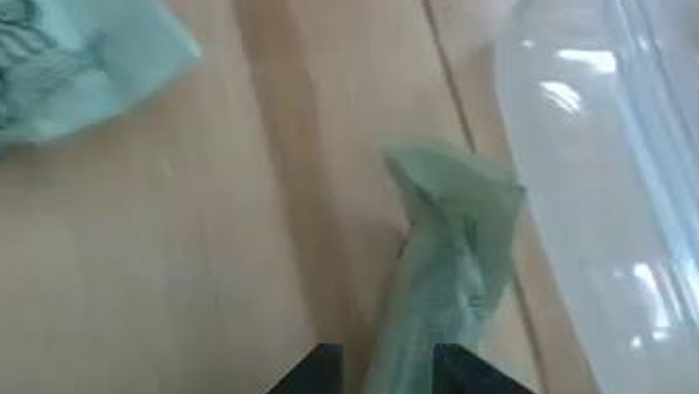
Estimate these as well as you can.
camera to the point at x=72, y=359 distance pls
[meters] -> 0.100 meters
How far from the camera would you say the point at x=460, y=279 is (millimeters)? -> 124 millimeters
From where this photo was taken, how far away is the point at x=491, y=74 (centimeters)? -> 15.6 centimeters
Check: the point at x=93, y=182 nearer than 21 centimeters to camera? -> yes
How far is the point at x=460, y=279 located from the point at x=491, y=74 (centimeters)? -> 5.4 centimeters
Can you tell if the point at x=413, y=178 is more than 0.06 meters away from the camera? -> yes
